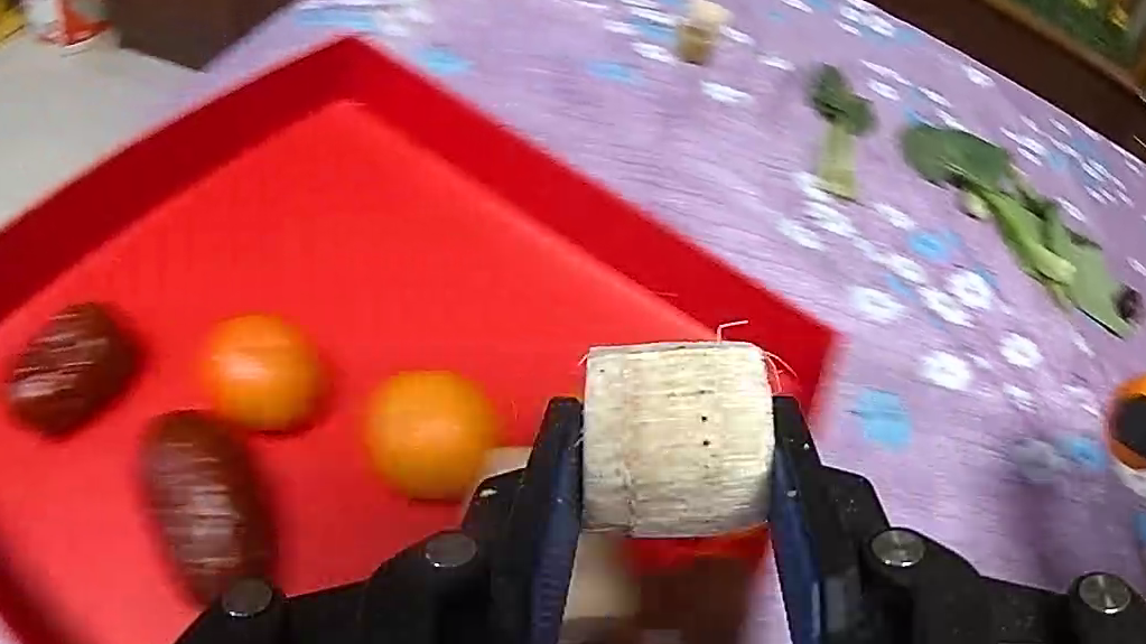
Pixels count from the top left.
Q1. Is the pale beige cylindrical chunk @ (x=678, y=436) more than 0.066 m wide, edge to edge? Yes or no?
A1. no

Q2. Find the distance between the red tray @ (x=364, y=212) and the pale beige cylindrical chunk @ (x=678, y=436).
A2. I get 17.8 cm.

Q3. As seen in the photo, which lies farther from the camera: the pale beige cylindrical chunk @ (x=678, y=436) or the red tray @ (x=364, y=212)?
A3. The red tray, I'd say.

